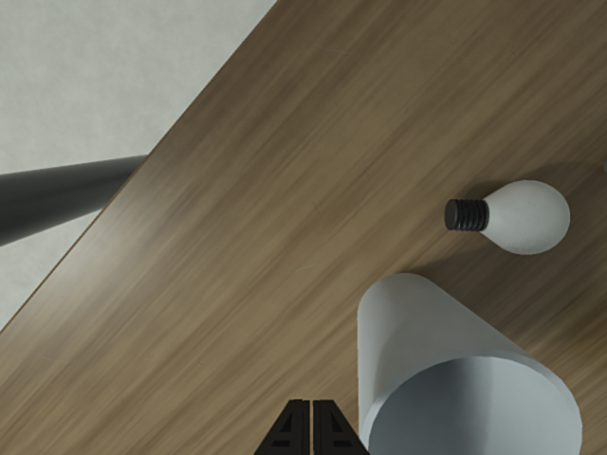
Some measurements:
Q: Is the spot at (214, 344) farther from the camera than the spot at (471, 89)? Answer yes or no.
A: Yes.
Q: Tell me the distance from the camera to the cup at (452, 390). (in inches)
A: Approx. 7.9 inches.
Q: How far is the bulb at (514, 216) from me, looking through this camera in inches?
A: Approx. 7.3 inches.
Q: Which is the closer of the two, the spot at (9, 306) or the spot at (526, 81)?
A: The spot at (526, 81).
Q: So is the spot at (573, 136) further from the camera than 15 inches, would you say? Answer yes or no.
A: No.
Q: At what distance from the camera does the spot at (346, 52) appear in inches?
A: Approx. 7.9 inches.
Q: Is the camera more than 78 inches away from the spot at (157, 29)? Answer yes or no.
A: No.
